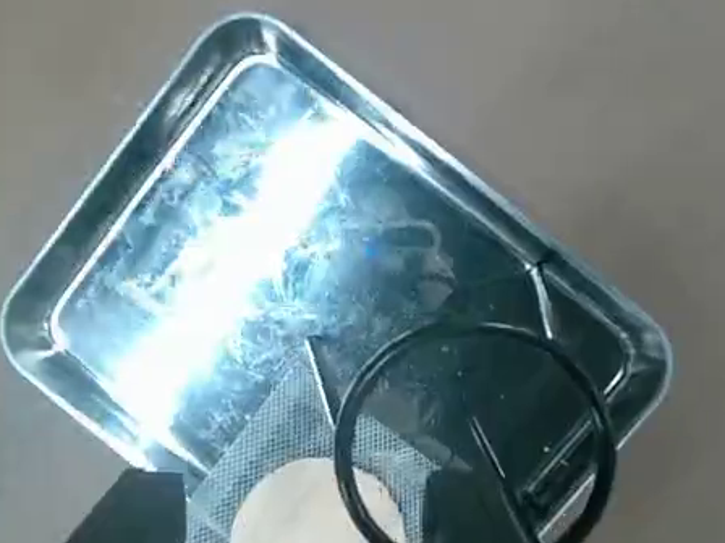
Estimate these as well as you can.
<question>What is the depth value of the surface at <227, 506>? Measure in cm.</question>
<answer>about 29.0 cm</answer>
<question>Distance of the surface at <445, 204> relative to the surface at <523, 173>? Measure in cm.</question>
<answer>about 3.9 cm</answer>
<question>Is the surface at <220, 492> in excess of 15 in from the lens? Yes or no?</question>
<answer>no</answer>
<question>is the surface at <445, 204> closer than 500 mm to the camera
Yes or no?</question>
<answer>yes</answer>
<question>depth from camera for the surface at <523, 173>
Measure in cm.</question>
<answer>about 29.9 cm</answer>
